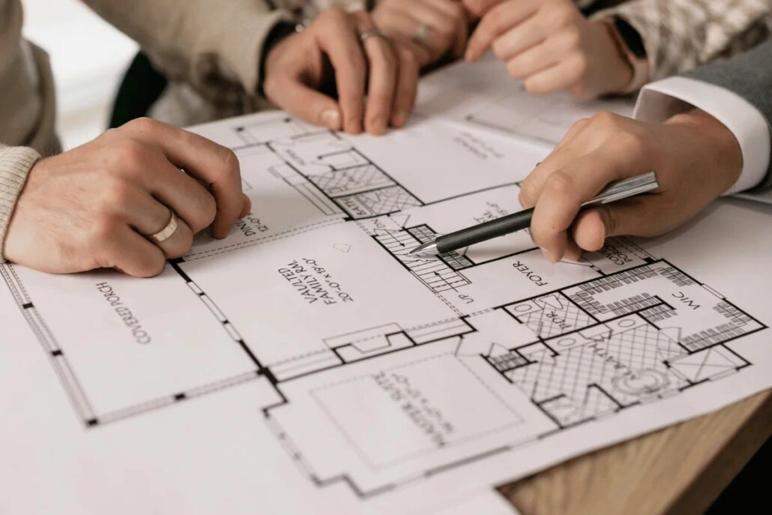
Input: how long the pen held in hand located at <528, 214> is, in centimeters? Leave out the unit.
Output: 13.0
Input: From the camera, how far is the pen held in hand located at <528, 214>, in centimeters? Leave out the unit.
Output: 59.3
